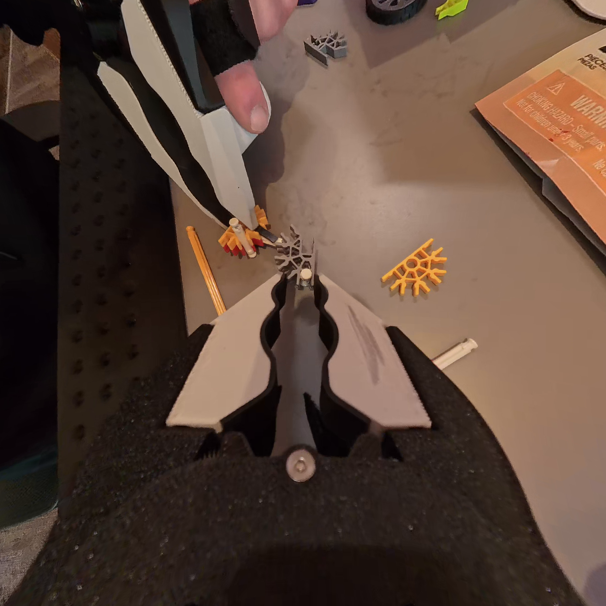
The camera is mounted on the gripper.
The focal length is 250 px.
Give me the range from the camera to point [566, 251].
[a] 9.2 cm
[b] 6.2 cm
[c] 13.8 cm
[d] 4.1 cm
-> [c]
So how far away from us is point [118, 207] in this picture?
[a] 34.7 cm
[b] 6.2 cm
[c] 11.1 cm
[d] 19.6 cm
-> [d]
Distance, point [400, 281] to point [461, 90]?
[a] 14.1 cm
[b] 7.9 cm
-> [a]
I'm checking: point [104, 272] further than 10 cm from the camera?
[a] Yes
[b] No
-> [a]
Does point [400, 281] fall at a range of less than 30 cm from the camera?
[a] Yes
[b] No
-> [a]
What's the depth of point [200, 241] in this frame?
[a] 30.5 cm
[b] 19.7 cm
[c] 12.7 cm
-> [b]
